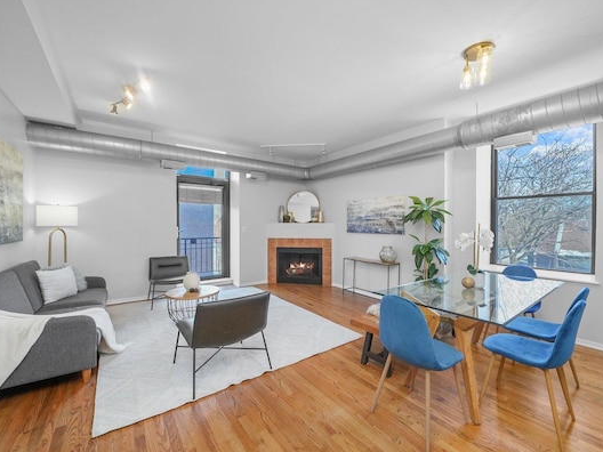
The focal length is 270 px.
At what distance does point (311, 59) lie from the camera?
2403 millimetres

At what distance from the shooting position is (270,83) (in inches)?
113

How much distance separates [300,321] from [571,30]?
3822 millimetres

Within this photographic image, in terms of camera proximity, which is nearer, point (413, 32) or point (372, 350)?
point (413, 32)

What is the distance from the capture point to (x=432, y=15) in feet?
5.91

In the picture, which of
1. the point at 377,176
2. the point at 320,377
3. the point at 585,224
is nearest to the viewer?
the point at 320,377

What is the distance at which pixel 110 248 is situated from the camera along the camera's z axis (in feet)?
14.8

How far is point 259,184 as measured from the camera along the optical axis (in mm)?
5955

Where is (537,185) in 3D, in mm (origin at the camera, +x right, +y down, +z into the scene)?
(3201, -552, 3519)

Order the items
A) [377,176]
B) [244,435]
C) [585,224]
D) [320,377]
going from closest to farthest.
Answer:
[244,435] → [320,377] → [585,224] → [377,176]

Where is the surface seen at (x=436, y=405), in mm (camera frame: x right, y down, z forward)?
(1019, 1341, 2021)

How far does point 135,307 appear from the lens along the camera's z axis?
14.3ft

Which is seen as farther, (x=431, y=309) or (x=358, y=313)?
(x=358, y=313)

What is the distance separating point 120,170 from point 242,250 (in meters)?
2.54

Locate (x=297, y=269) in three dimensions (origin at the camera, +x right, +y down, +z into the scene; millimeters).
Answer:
(-62, 964, 6086)

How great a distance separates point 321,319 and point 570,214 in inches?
135

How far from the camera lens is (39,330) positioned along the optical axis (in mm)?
2186

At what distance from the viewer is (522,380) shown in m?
2.31

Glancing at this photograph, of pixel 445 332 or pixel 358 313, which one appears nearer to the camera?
pixel 445 332

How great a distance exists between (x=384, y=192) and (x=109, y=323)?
13.6 ft

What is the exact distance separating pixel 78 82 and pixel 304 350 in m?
3.68

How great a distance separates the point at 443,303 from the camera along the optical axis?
2003 mm

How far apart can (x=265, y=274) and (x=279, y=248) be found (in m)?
0.67
